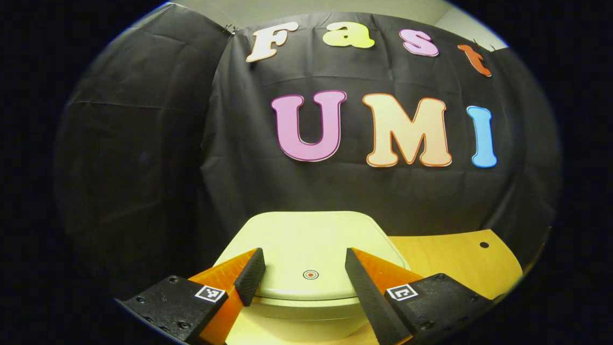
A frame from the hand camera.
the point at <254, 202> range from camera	770 mm
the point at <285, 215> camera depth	279 mm
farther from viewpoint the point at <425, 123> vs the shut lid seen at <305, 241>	the point at <425, 123>
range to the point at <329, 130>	597 mm
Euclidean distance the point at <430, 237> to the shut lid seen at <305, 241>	627 mm
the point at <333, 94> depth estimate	562 mm
